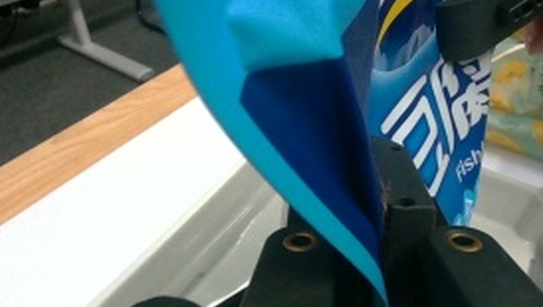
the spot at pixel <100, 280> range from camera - 263mm
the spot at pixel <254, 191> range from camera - 298mm
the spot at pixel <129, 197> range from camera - 315mm
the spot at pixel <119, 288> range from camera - 217mm
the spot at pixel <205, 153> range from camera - 350mm
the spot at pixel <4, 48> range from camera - 1804mm
